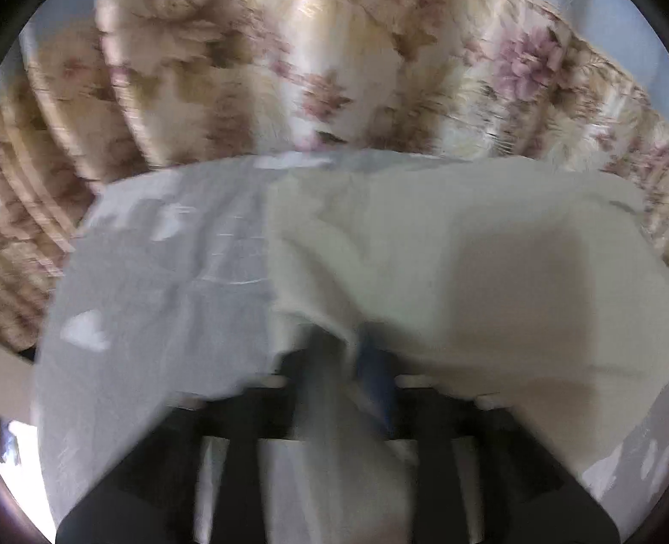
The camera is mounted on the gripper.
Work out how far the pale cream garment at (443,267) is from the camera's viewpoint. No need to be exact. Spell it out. nineteen centimetres
